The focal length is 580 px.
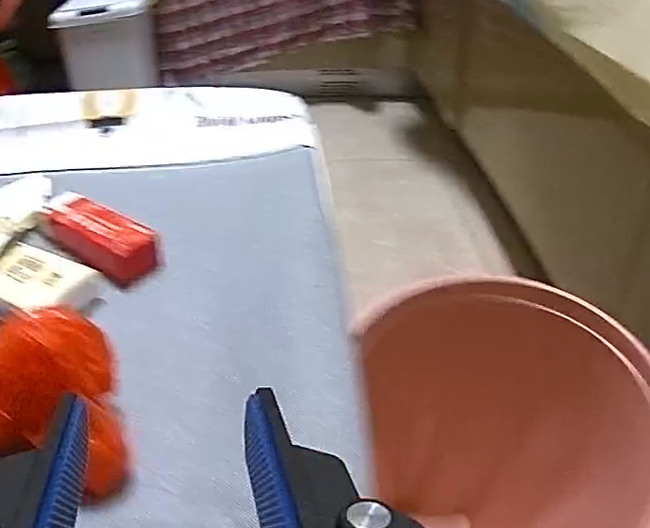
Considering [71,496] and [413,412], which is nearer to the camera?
[71,496]

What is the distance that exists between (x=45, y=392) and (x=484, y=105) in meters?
0.88

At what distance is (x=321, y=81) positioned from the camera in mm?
1429

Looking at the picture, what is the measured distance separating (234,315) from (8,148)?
14.09 inches

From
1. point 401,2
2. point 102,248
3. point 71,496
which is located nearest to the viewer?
point 71,496

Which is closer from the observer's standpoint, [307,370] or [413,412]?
[307,370]

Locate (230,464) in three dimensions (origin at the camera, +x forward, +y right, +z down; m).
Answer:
(0.254, -0.040, 0.092)

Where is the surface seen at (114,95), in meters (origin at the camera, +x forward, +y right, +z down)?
(0.563, -0.214, -0.179)

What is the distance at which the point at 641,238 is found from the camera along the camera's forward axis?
0.52m

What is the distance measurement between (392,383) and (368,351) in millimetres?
58

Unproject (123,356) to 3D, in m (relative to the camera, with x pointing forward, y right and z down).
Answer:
(0.310, -0.112, 0.053)

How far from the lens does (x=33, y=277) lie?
0.32m

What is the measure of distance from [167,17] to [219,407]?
117.7cm

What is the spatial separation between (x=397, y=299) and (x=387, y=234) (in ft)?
1.91

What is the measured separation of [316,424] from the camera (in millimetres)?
269

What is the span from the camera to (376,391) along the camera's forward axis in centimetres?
43.7

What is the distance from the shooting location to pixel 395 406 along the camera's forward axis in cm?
46.5

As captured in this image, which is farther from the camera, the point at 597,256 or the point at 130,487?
the point at 597,256

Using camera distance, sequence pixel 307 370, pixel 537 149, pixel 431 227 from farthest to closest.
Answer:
pixel 431 227 > pixel 537 149 > pixel 307 370

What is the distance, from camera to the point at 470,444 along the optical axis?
0.51 metres

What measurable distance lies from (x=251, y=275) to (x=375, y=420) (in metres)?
0.17

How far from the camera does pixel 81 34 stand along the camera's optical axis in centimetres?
101.7

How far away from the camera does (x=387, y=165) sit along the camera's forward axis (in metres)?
1.18
